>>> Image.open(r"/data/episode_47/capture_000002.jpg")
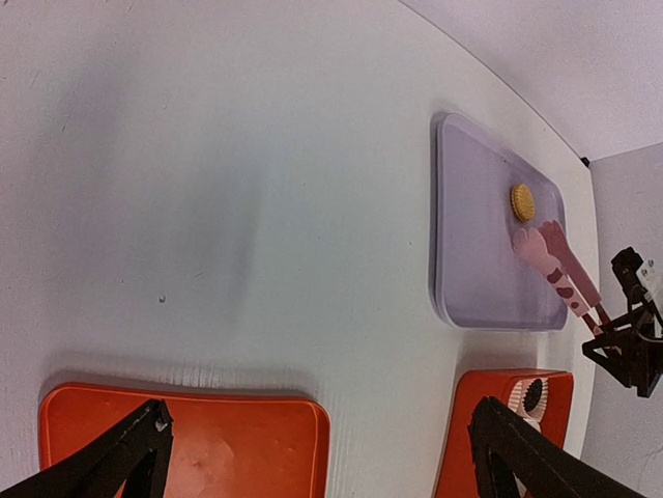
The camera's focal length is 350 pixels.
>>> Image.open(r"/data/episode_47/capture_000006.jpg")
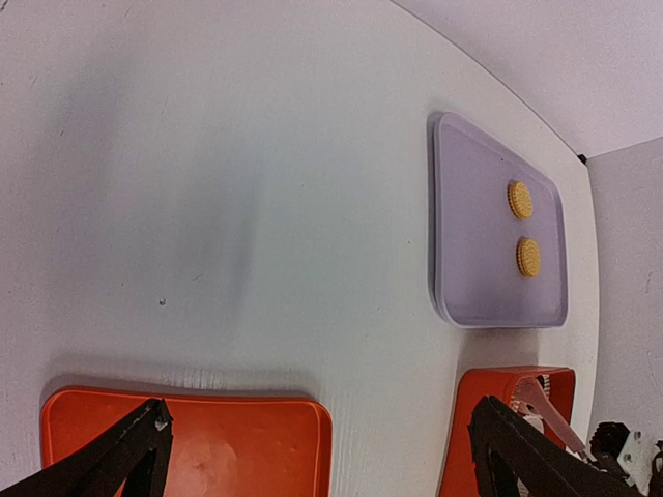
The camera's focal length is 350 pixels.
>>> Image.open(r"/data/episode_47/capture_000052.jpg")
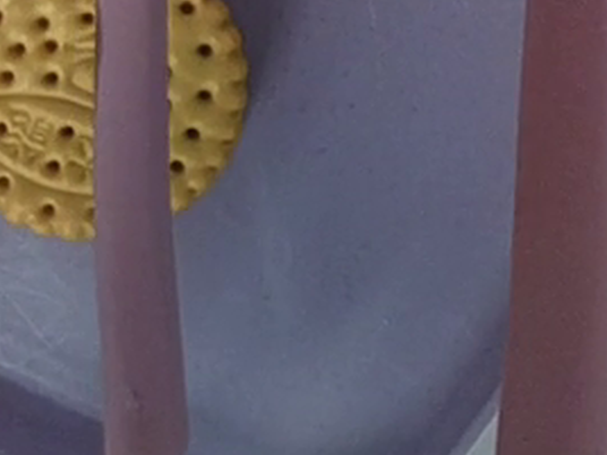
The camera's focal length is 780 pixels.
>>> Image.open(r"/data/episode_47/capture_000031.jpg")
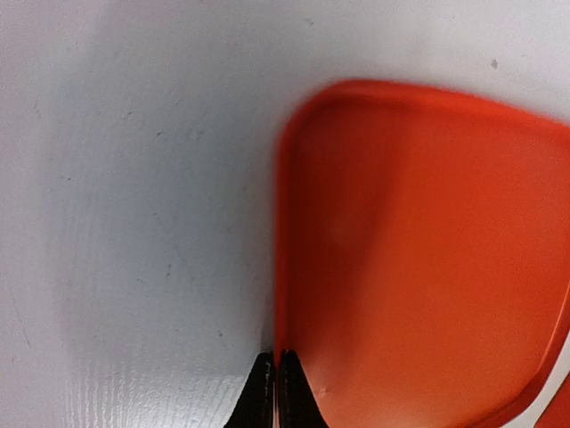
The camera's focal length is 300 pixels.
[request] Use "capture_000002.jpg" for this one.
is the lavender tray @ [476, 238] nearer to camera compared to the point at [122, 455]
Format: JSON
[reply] {"answer": false}
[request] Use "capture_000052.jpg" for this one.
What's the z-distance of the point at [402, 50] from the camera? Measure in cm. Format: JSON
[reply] {"answer_cm": 12.7}
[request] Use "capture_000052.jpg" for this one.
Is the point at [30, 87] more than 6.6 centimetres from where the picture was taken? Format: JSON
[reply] {"answer": true}
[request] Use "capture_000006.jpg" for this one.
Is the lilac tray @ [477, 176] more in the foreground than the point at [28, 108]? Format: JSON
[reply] {"answer": false}
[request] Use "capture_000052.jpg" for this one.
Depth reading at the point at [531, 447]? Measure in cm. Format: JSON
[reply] {"answer_cm": 6.3}
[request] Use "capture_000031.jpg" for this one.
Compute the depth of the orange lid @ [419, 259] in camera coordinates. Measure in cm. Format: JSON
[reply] {"answer_cm": 9.1}
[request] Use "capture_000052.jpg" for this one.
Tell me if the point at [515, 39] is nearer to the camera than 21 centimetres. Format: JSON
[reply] {"answer": true}
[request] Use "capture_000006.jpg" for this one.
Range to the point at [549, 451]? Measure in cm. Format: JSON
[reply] {"answer_cm": 5.8}
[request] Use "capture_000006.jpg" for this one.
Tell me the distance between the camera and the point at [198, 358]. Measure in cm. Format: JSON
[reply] {"answer_cm": 19.7}
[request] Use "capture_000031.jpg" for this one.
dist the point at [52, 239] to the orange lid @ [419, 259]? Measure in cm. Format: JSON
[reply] {"answer_cm": 11.7}
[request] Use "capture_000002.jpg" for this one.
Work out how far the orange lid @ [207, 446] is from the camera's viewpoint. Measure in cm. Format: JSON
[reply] {"answer_cm": 18.8}
